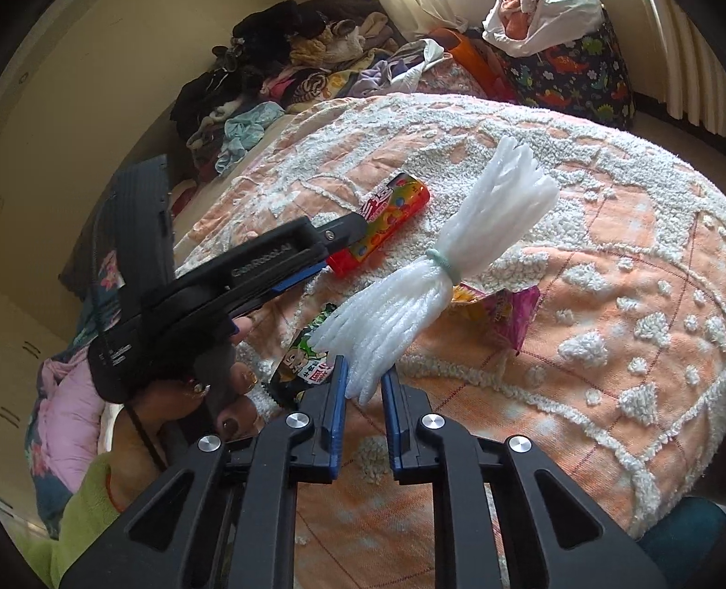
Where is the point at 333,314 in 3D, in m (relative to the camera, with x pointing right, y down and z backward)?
(-0.013, 0.009, -0.131)

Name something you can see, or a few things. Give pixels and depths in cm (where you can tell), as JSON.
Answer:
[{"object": "white foam net", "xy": [459, 250]}, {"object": "pink wrapper", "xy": [511, 310], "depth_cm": 10.9}, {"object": "tube", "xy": [399, 208], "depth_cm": 19.5}, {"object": "green sleeve", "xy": [77, 510]}]

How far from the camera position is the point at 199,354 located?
0.398ft

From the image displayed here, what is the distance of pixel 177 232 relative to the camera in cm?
106.7

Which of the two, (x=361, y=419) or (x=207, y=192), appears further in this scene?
(x=207, y=192)

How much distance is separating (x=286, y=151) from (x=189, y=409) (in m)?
0.551

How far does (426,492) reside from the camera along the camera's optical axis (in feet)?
0.347

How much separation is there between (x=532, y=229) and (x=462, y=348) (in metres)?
0.086

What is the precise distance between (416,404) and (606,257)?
0.436ft

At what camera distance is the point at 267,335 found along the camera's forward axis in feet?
0.737

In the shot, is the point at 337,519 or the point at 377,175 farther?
the point at 377,175

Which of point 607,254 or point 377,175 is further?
point 377,175

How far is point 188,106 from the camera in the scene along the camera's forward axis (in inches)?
45.32

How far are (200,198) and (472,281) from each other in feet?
4.438

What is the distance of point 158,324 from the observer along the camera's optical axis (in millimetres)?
93

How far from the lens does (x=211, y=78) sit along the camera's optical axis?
113.6 centimetres

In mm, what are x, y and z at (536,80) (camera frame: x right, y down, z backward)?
(596, -741, -633)

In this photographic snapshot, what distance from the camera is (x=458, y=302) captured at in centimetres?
13.4
